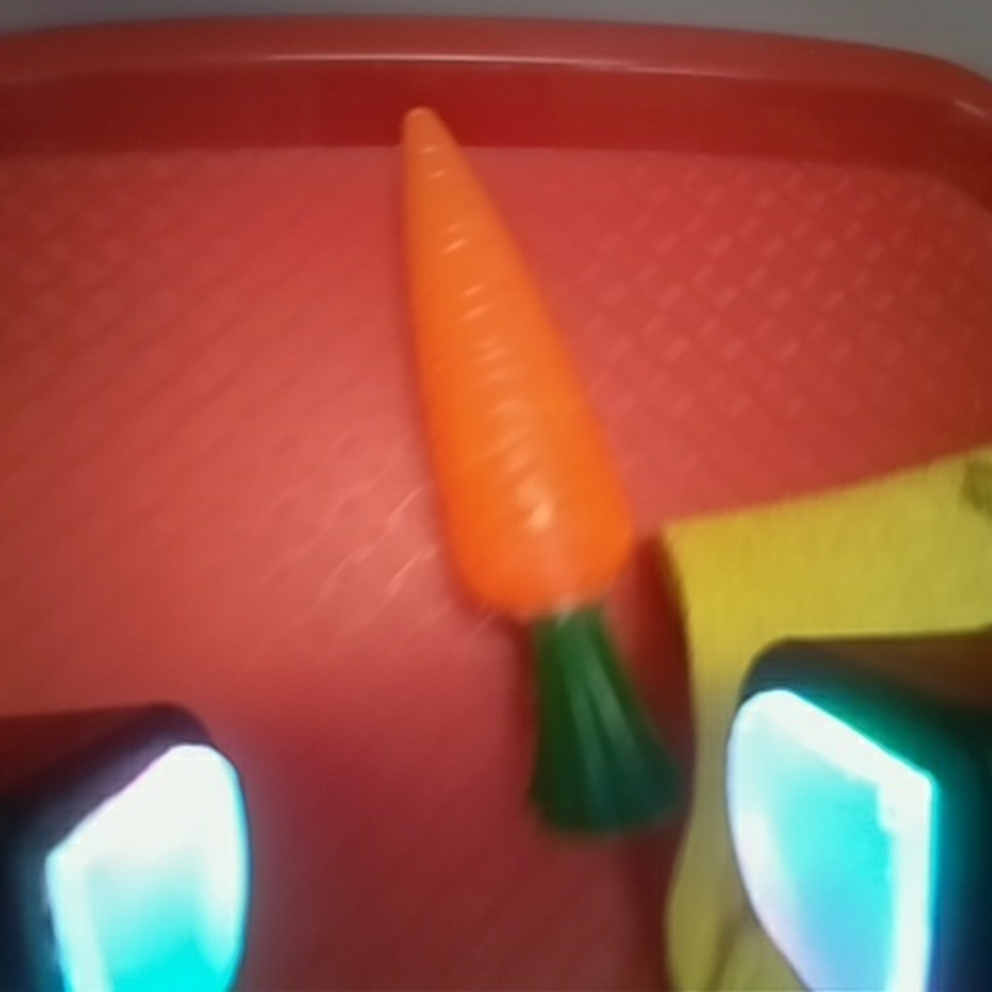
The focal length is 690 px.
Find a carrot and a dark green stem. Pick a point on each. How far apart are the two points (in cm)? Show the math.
Carrot: at (503, 401), depth ≈ 10.7 cm
Dark green stem: at (594, 724), depth ≈ 9.5 cm
Gap in the image plane ≈ 4.9 cm
Depth gap = 10.7 − 9.5 = 1.2 cm
Straight-line distance = √(gap in the image plane² + depth gap²) = √(4.9² + 1.2²) = 5.0 cm
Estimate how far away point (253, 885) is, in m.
0.11
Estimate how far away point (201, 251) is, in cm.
13.0
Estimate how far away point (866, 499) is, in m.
0.11
